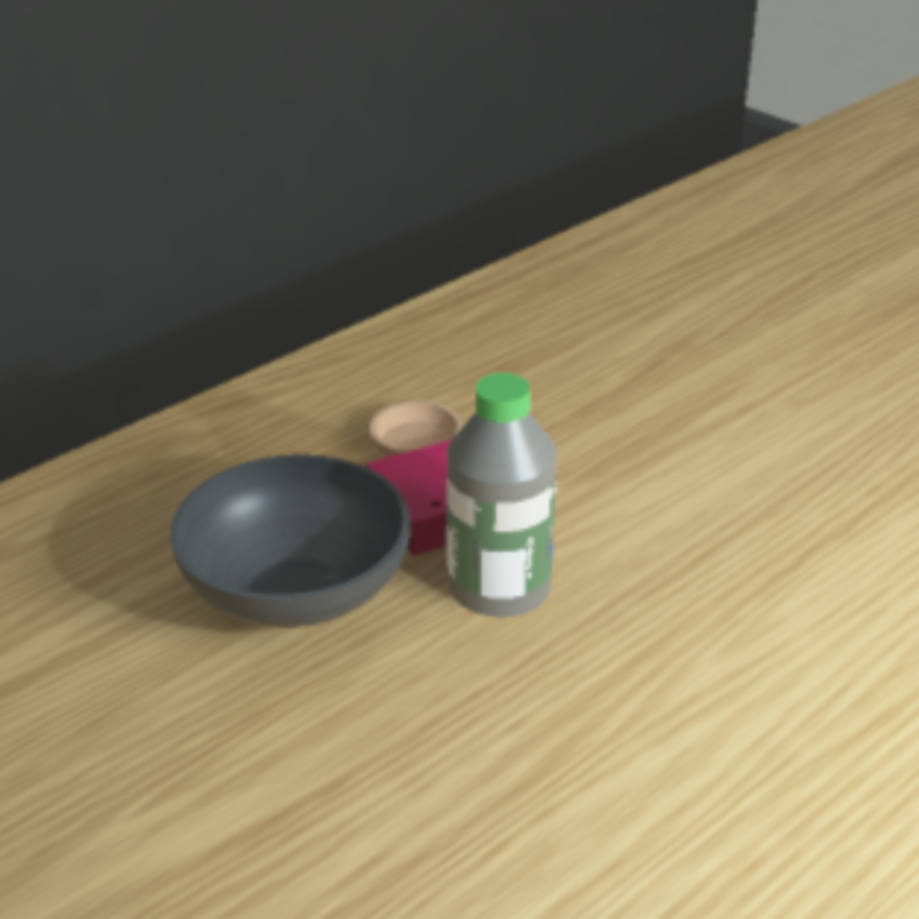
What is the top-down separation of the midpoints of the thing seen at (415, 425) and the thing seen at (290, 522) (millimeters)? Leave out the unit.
169

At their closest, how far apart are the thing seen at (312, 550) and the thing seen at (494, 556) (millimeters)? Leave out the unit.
22

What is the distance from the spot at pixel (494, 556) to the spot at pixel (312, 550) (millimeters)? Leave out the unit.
130

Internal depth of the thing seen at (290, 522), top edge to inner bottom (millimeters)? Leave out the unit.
49

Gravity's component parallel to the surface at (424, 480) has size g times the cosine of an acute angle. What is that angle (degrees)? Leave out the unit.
90

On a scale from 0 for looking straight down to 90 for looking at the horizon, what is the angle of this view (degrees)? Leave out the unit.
55

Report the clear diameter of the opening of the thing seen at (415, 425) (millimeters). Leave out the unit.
56

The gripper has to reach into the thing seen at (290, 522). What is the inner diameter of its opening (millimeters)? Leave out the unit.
131

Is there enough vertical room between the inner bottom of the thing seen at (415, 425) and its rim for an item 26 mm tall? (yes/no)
No.

